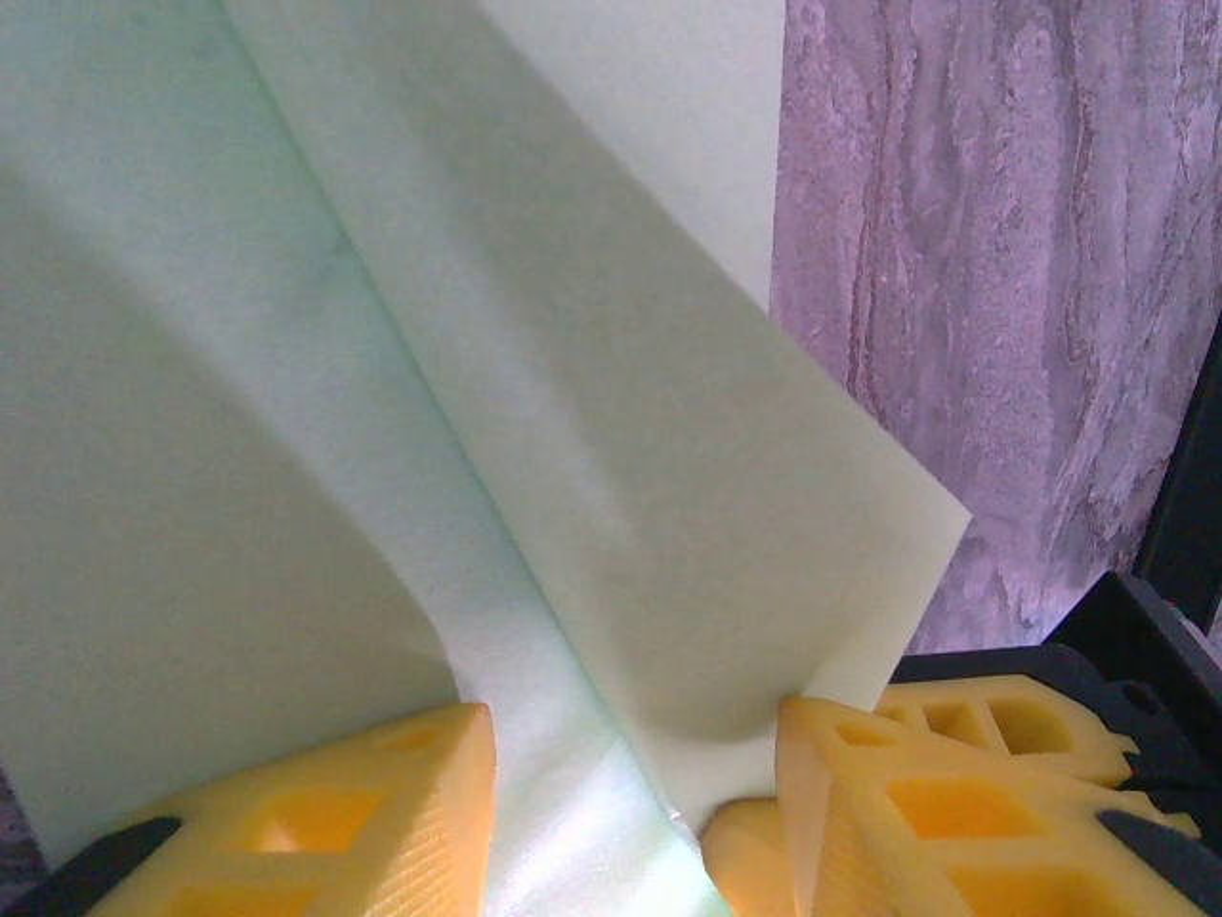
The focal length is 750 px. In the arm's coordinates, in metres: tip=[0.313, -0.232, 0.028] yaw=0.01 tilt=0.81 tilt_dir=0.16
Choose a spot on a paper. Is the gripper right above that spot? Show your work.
Paper: at (732, 543)
Spot straight below the gripper: (554, 692)
Offset right in the image ≈ 0.017 m
Offset up in the image ≈ 0.022 m
Image right, in the arm's axes = (cos(yaw), sin(yaw)) = (cos(0.01), sin(0.01)) = (1.000, 0.010)
Image up, in the arm's axes = (-sin(yaw), cos(yaw)) = (-0.010, 1.000)
Move = offset right * image right + offset up * image up = 0.017 * (1.000, 0.010) + 0.022 * (-0.010, 1.000) = (0.017, 0.022) m
New position = tip + move = (0.313, -0.232) + (0.017, 0.022) = (0.330, -0.210) m
Distance to move = sqrt(0.017^2 + 0.022^2) = 0.028 m
Lined up (within 0.02 m)? 0.028 >= 0.02, so no
